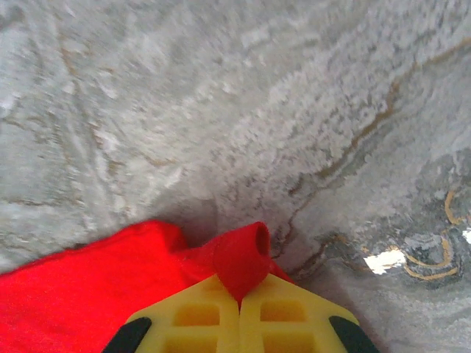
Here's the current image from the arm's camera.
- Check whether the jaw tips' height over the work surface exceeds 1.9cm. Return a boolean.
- True
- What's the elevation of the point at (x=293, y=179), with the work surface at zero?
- 0cm
